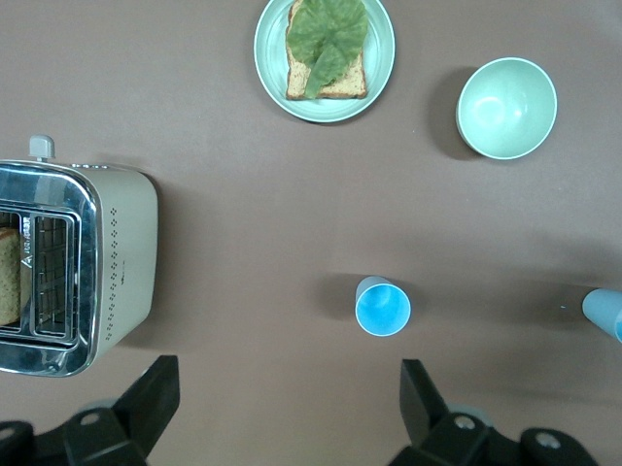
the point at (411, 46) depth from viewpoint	552 millimeters
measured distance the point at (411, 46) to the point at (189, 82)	335 millimeters
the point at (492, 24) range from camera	547 millimeters
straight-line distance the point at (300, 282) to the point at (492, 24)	482 millimeters
